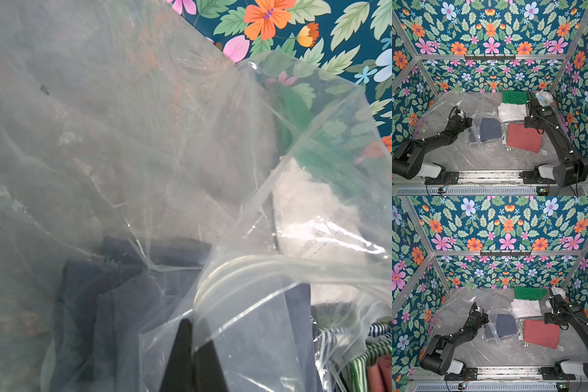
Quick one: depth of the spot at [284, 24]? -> 376 millimetres
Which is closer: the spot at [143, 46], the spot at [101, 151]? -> The spot at [101, 151]
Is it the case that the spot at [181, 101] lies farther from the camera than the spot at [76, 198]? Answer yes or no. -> Yes
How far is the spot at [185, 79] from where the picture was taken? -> 303 millimetres
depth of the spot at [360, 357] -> 261 millimetres
